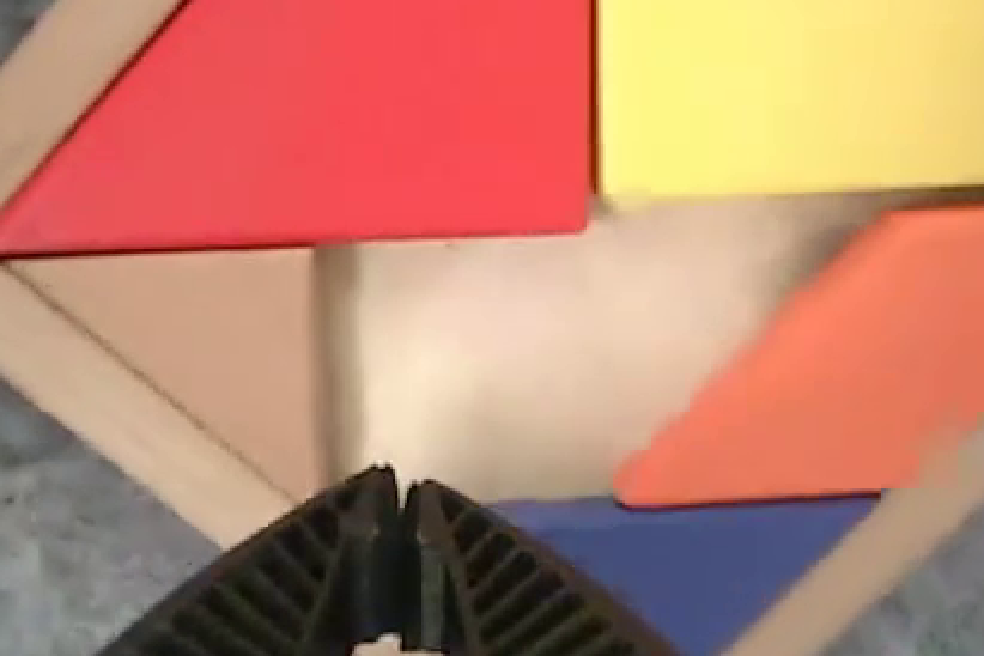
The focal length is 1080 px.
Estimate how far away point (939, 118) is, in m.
0.131
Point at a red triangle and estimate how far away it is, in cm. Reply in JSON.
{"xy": [391, 49], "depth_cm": 12.5}
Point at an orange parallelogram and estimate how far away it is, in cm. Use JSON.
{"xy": [915, 348], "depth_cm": 13.8}
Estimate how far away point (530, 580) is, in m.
0.108
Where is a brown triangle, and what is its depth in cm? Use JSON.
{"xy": [209, 348], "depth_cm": 13.7}
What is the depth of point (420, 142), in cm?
12.8
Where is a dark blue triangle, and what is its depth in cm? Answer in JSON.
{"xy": [700, 563], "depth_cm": 14.3}
